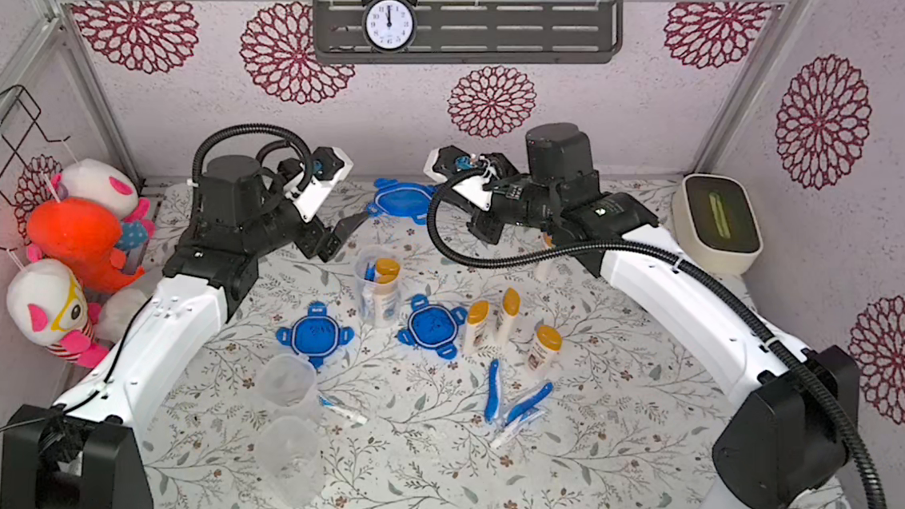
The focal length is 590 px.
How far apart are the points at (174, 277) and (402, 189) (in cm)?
32.4
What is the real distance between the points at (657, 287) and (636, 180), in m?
0.767
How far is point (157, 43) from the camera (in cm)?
103.8
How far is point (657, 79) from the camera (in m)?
1.117
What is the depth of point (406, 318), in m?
1.027
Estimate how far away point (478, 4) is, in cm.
94.9
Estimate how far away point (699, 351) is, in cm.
52.2
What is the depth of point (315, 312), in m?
1.035
